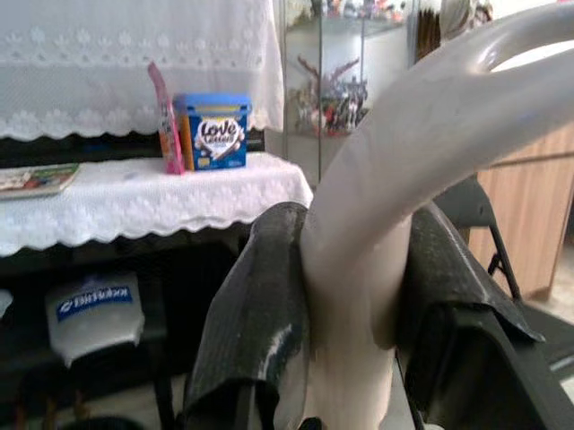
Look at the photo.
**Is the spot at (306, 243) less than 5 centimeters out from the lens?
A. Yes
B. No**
B.

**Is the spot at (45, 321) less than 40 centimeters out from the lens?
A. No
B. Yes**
A.

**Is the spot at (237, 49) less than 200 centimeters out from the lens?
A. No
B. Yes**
B.

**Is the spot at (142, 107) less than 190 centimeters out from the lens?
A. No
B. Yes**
B.

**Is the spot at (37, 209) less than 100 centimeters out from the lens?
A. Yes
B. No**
A.

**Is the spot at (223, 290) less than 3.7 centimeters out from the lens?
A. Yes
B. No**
B.

